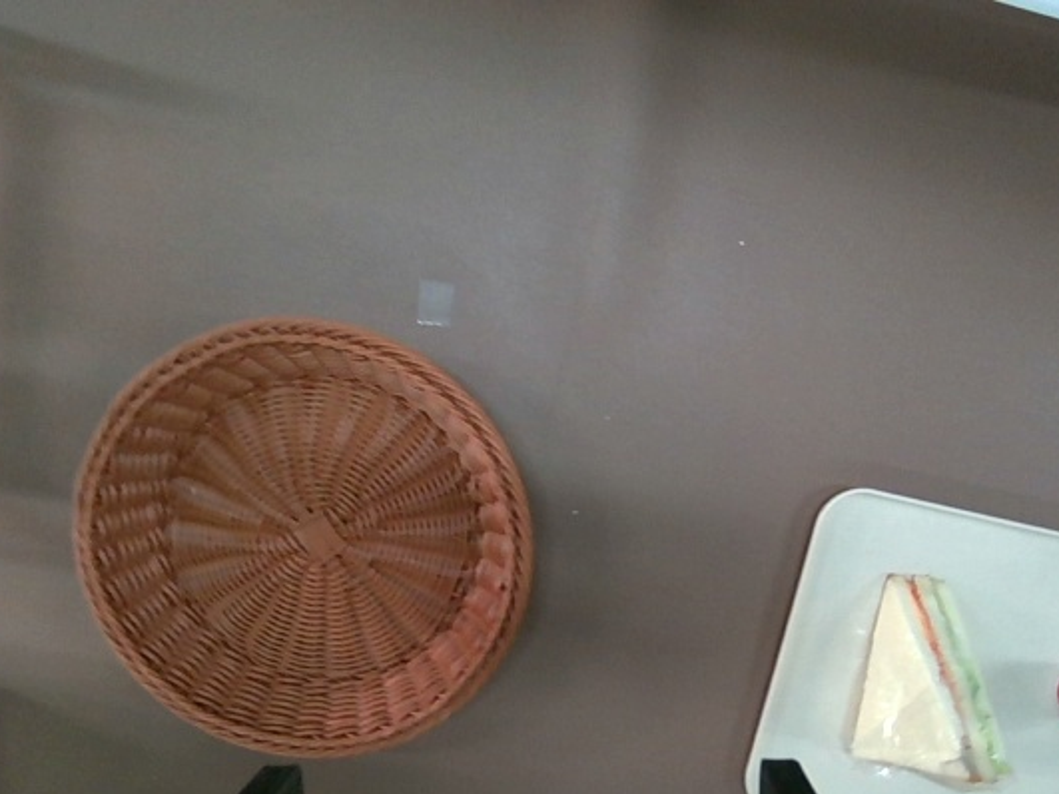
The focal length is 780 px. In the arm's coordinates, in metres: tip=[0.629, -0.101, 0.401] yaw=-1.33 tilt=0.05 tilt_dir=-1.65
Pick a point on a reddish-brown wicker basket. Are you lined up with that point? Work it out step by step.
Reddish-brown wicker basket: pixel (300, 539)
Where the gripper would land: (539, 463)
Offset right in the picture ≈ -0.171 m
Offset up in the picture ≈ -0.049 m
Picture right, in the arm's axes = (cos(yaw), sin(yaw)) = (cos(-1.33), sin(-1.33)) = (0.238, -0.971)
Picture up, in the arm's axes = (-sin(yaw), cos(yaw)) = (0.971, 0.238)
Move = offset right × picture right + offset up × picture up = -0.171 × (0.238, -0.971) + (-0.049) × (0.971, 0.238) = (-0.088, 0.154) m
New position = tip + move = (0.629, -0.101) + (-0.088, 0.154) = (0.541, 0.053) m
Distance to move = √((-0.088)² + 0.154²) = 0.177 m
Lined up (within 0.02 m)? 0.177 ≥ 0.02, so no
